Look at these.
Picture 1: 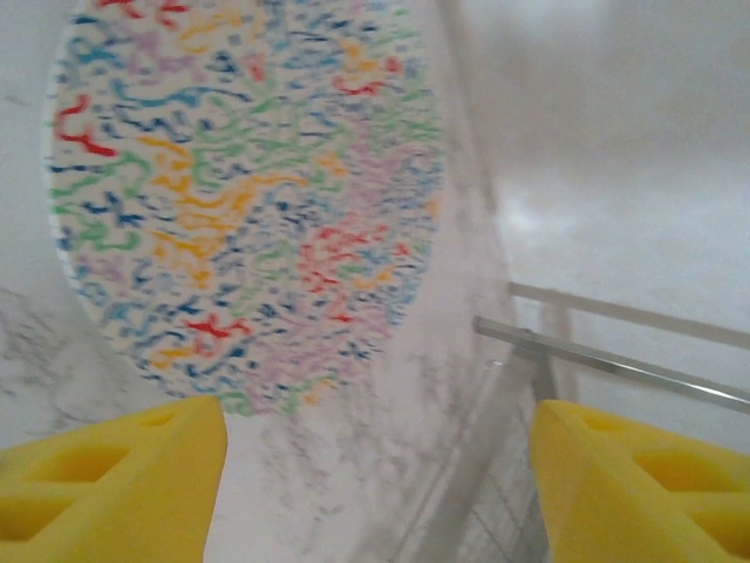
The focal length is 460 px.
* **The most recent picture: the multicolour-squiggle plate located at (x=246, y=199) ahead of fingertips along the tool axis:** 140 millimetres
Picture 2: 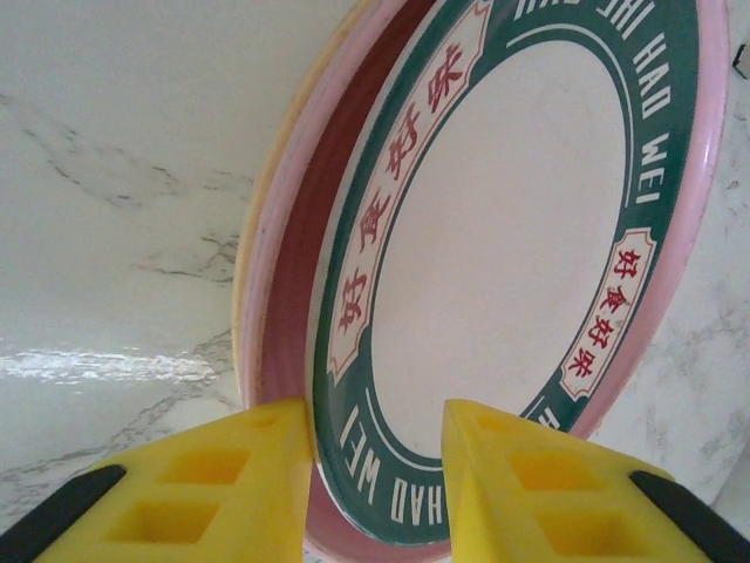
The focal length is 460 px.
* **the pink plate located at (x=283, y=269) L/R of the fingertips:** left
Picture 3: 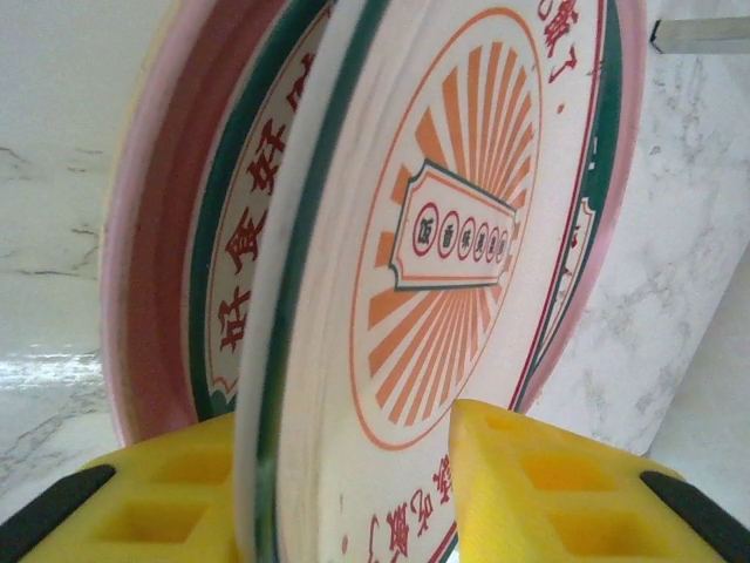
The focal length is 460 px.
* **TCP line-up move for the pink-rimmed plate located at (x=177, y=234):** left: 35 millimetres / up: 40 millimetres
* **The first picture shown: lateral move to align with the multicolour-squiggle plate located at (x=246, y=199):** left: 64 millimetres
